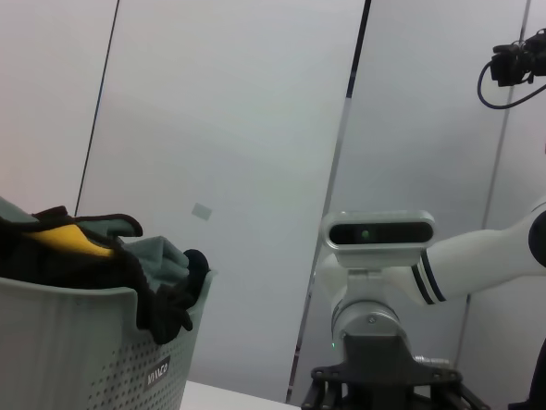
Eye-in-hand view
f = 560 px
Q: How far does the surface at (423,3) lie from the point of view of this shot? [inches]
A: 59.4in or so.
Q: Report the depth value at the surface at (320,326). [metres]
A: The depth is 1.501m.
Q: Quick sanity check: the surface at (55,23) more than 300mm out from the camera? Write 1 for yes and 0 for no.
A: 1
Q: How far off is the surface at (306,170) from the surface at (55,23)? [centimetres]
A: roughly 43.2cm
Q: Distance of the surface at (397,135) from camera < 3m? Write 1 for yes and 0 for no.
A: 1
